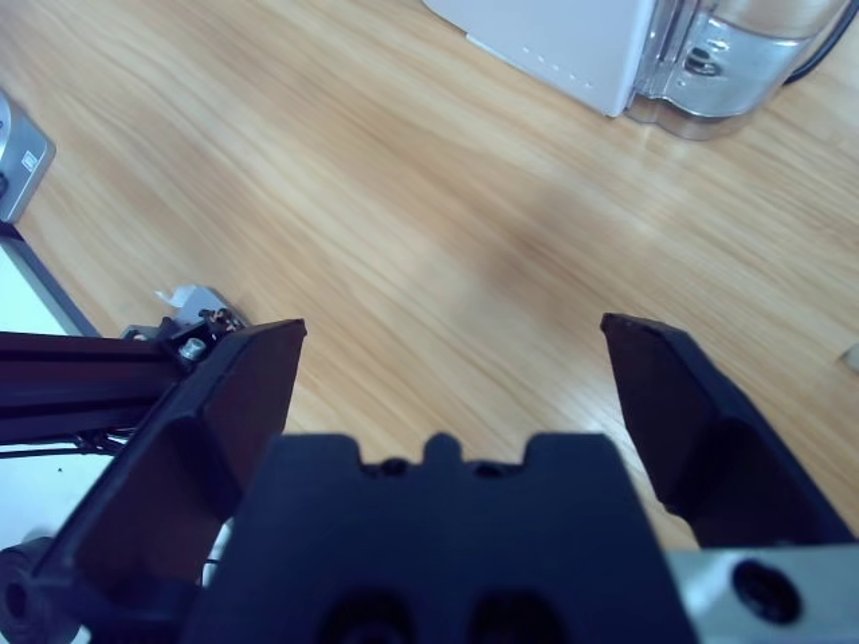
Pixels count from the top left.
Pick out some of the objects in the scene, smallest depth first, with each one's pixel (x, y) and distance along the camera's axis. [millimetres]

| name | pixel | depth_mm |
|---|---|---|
| white coffee machine | [691, 69] | 202 |
| white coffee machine | [26, 152] | 389 |

